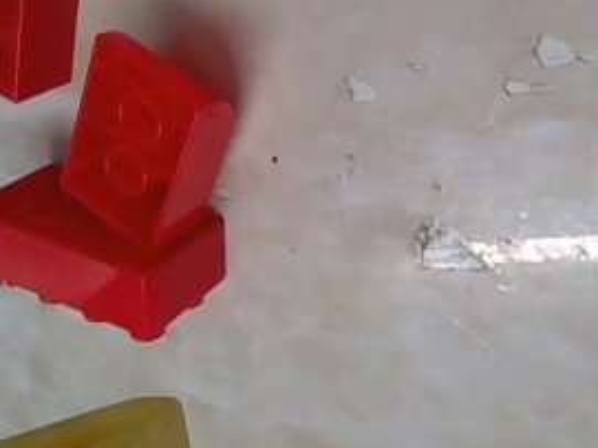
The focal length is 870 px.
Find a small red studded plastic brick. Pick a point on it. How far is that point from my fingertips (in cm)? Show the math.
Where the fingertips would meet: pixel (430, 441), depth: about 9.3 cm
Small red studded plastic brick: pixel (151, 135), depth: about 20.3 cm
Forward = object depth - fingertip depth = 20.3 - 9.3 = 11.0 cm
Right of the fingertips: about -6.4 cm
Down from the fingertips: about -3.0 cm
Total distance = sqrt(forward^2 + right^2 + down^2) = sqrt(11.0^2 + (-6.4)^2 + (-3.0)^2) = 13.1 cm
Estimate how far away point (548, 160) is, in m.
0.186
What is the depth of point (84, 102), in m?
0.208
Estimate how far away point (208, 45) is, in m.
0.216
